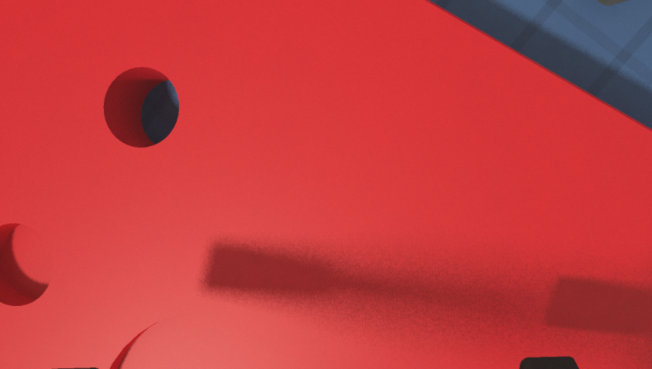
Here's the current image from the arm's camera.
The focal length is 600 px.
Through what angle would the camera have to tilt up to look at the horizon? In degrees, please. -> 81°
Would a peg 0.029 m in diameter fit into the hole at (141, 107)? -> nope
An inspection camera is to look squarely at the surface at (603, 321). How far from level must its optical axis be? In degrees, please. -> 90°
